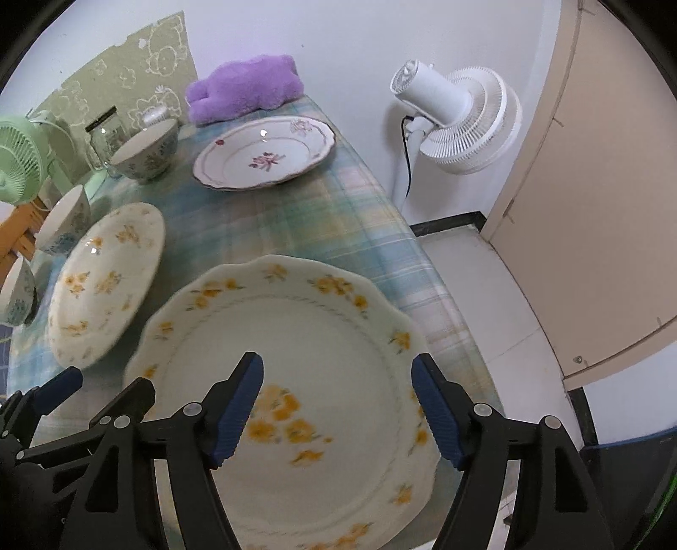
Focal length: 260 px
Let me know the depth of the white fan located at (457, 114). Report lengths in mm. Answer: Depth: 401 mm.
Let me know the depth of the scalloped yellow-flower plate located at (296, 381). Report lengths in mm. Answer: Depth: 166 mm.
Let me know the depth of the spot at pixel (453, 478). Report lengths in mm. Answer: Depth: 130 mm.
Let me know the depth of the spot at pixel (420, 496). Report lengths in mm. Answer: Depth: 102 mm.
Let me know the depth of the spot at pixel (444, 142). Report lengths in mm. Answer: Depth: 455 mm.
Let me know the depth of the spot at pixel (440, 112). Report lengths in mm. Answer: Depth: 406 mm.
